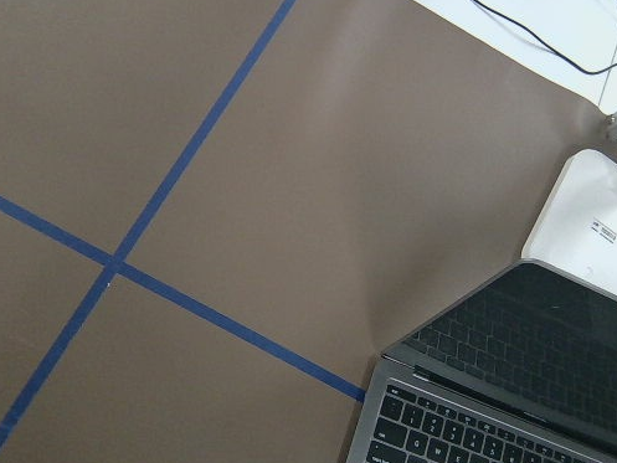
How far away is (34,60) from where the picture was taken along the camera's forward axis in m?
0.505

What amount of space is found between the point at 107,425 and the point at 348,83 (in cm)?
37.2

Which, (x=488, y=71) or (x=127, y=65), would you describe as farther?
(x=488, y=71)

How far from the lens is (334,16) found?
590mm

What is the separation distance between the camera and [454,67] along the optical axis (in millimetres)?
606

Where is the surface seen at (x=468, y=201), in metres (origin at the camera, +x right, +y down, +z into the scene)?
(0.158, -0.029, 0.562)

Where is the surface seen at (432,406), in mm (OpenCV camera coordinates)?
(105, 148, 487)

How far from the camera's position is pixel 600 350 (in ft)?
1.244

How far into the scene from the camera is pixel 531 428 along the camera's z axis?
0.502 metres

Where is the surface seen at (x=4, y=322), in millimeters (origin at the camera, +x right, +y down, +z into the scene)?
(-229, 68, 440)

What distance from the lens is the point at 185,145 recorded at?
0.513m

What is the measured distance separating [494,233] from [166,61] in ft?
1.153

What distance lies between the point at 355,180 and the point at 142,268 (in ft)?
0.680

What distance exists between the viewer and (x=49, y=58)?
0.508 meters

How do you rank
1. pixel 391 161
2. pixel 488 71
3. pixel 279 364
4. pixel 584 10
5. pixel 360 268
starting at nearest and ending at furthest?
pixel 279 364
pixel 360 268
pixel 391 161
pixel 488 71
pixel 584 10

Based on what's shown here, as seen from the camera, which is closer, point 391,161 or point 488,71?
point 391,161

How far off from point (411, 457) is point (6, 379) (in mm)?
317

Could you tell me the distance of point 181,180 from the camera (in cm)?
50.3

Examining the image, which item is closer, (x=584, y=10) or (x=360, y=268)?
(x=360, y=268)

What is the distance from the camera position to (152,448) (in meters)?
0.437

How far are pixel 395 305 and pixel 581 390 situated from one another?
16.2cm

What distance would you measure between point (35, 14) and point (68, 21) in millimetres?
29

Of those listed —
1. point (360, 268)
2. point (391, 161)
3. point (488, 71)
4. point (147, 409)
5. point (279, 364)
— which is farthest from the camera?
point (488, 71)
